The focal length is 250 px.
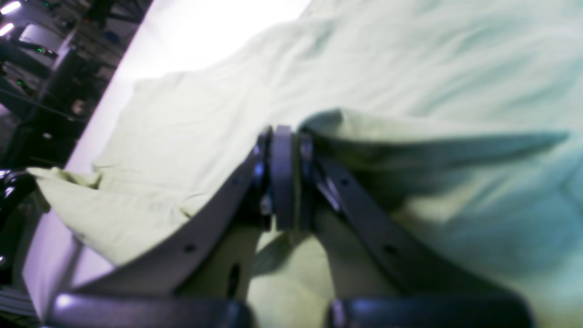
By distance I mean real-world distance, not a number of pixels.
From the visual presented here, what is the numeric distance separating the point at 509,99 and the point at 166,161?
1.066ft

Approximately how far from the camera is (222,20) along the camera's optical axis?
1.233ft

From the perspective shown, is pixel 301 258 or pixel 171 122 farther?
pixel 171 122

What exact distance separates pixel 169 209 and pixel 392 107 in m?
0.215

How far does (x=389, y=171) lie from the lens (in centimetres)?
12.4

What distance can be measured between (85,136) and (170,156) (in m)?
0.388

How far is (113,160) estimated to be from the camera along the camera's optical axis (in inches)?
15.91

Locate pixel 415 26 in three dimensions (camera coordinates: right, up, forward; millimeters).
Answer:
(91, 101, 182)

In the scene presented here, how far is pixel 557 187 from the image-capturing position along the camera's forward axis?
0.338 ft

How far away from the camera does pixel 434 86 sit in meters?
0.156

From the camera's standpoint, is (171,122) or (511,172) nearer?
(511,172)

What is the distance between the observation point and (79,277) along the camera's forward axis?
0.319m

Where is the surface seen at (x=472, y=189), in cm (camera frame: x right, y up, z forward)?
(7.9, -1.1, 10.9)

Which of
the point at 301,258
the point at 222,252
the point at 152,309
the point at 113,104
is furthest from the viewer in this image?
the point at 113,104

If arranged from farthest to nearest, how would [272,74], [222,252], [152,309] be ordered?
[272,74] > [222,252] > [152,309]

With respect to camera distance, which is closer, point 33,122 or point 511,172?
point 511,172

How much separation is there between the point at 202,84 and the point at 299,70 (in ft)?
0.534

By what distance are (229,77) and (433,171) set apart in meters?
0.253

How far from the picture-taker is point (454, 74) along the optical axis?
15.3cm

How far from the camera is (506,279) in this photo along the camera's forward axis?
0.105 metres

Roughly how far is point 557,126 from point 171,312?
16.8 centimetres

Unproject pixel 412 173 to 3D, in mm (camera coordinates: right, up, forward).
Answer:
(59, -5, 121)

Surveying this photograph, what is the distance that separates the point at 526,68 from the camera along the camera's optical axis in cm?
13.5
